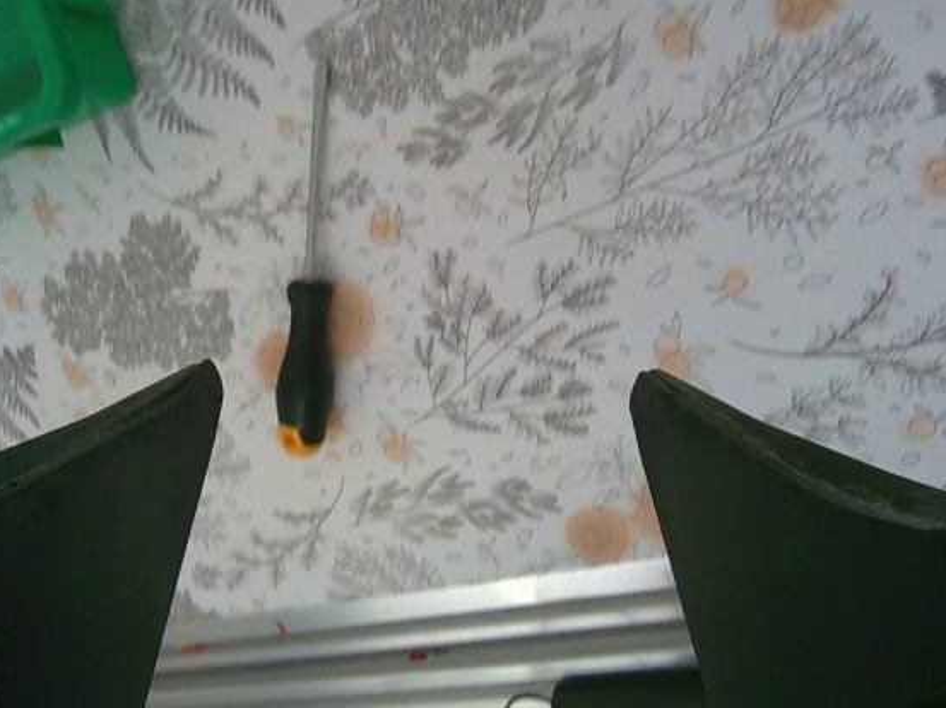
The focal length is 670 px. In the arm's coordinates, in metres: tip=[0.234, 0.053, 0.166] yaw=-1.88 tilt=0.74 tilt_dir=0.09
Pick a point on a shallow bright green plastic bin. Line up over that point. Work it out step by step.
Shallow bright green plastic bin: pixel (4, 53)
Where the gripper would land: (548, 272)
Error right in the image ≈ -0.295 m
Error up in the image ≈ 0.104 m
Image right, in the arm's axes = (cos(yaw), sin(yaw)) = (cos(-1.88), sin(-1.88)) = (-0.304, -0.953)
Image up, in the arm's axes = (-sin(yaw), cos(yaw)) = (0.953, -0.304)
Move = error right × image right + error up × image up = -0.295 × (-0.304, -0.953) + 0.104 × (0.953, -0.304) = (0.189, 0.250) m
Goal = tip + move = (0.234, 0.053) + (0.189, 0.250) = (0.423, 0.303) m
Distance to move = √(0.189² + 0.250²) = 0.313 m
Lined up already (within 0.02 m)? 0.313 ≥ 0.02, so no
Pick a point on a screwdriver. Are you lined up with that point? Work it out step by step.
Screwdriver: pixel (308, 375)
Where the gripper would land: (548, 272)
Error right in the image ≈ -0.107 m
Error up in the image ≈ -0.052 m
Image right, in the arm's axes = (cos(yaw), sin(yaw)) = (cos(-1.88), sin(-1.88)) = (-0.304, -0.953)
Image up, in the arm's axes = (-sin(yaw), cos(yaw)) = (0.953, -0.304)
Move = error right × image right + error up × image up = -0.107 × (-0.304, -0.953) + (-0.052) × (0.953, -0.304) = (-0.017, 0.118) m
Goal = tip + move = (0.234, 0.053) + (-0.017, 0.118) = (0.217, 0.171) m
Distance to move = √((-0.017)² + 0.118²) = 0.119 m
Lined up (within 0.02 m)? 0.119 ≥ 0.02, so no
